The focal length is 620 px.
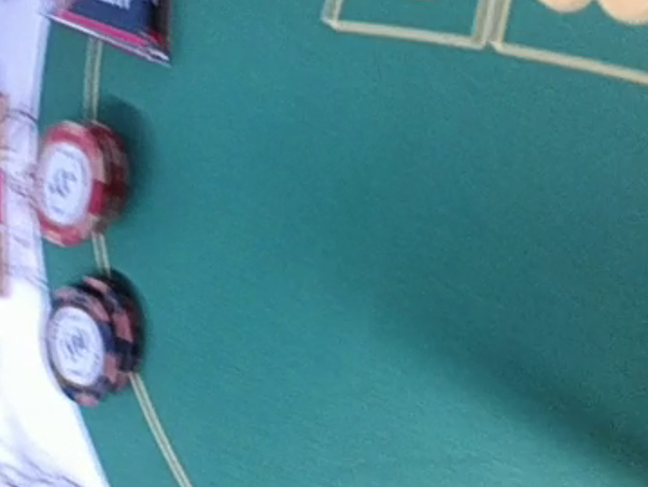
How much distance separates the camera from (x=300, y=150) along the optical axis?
0.534ft

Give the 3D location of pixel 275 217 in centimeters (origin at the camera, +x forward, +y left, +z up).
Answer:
(16.6, 1.3, 0.7)

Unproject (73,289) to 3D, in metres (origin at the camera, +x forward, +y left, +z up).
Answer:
(0.196, 0.084, -0.015)

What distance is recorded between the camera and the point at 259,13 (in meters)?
0.171

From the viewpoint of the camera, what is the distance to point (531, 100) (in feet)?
0.434

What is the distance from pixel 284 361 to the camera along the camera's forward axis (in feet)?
0.540

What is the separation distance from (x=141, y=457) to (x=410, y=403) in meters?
0.099

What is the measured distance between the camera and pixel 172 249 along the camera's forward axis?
186mm

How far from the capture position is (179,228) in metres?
0.184

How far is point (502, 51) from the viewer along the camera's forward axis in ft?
0.445

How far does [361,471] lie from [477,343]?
0.046 m

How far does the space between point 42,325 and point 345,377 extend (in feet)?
0.440

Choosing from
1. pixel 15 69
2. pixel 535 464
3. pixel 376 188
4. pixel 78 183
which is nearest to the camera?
pixel 535 464

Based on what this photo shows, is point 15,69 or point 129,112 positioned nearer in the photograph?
point 129,112

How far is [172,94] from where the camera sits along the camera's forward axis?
0.187 metres

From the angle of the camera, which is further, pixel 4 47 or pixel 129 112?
pixel 4 47

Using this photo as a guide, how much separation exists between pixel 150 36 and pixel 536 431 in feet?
0.516

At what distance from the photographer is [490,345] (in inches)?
5.38

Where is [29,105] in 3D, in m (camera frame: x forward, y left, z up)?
(0.232, 0.120, 0.058)

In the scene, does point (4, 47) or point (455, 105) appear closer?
point (455, 105)

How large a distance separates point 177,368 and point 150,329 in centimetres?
1.6

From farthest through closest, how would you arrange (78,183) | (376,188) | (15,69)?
(15,69)
(78,183)
(376,188)
